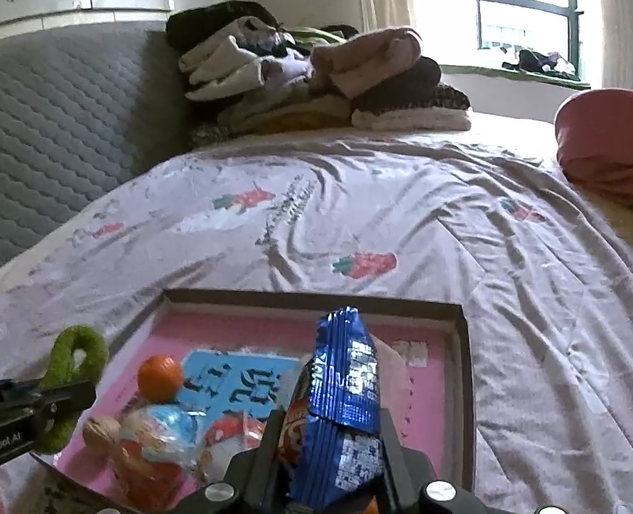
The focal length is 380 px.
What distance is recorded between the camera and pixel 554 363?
24.8 centimetres

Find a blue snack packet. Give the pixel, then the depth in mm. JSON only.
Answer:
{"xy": [341, 391], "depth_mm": 93}

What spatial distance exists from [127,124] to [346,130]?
0.686 metres

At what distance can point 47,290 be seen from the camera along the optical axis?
1.533 ft

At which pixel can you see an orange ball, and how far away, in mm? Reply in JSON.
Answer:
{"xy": [160, 377], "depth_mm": 262}

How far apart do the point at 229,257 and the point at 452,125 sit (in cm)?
92.1

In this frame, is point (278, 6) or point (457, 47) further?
point (457, 47)

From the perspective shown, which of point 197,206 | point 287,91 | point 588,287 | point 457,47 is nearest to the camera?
point 588,287

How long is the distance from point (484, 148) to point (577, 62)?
2.865 metres

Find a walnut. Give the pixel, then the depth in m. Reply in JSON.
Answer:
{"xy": [101, 431], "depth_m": 0.213}

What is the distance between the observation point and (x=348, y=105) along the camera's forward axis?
1190 millimetres

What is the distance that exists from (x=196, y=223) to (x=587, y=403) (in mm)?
561

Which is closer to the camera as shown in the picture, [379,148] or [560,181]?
[560,181]

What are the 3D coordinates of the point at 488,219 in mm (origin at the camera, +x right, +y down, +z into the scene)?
(239, -60, 487)

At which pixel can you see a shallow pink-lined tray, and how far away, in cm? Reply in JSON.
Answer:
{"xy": [456, 380], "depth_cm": 24.9}

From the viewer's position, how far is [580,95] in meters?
0.601

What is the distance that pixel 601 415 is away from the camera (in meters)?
0.198

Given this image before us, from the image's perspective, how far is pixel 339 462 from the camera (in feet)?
0.258

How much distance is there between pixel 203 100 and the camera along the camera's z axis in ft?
4.011

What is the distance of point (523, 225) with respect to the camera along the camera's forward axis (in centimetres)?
45.9

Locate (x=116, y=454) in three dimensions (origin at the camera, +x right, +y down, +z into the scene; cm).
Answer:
(-12.3, 11.2, 17.8)

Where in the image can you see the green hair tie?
(78, 352)
